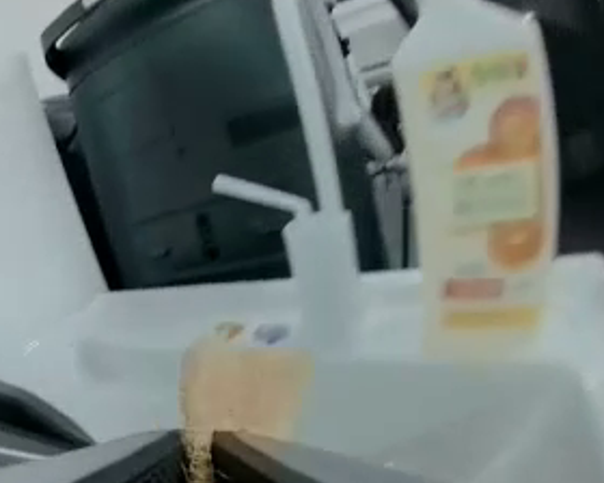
<question>Does the gap between the lens and the sponge near (244, 387) exceed 2 inches?</question>
<answer>yes</answer>
<question>Between the point at (177, 5) and the point at (48, 464), which is further from where the shot was taken?</question>
<answer>the point at (177, 5)</answer>
<question>Who's closer to the camera, the point at (244, 253) or the point at (55, 371)?</question>
<answer>the point at (55, 371)</answer>
<question>what is distance of the point at (3, 397) to the camera
No need to be exact.</question>
<answer>5 inches</answer>
<question>Is the point at (76, 408) farther from the camera than the point at (67, 249)?</question>
<answer>no</answer>
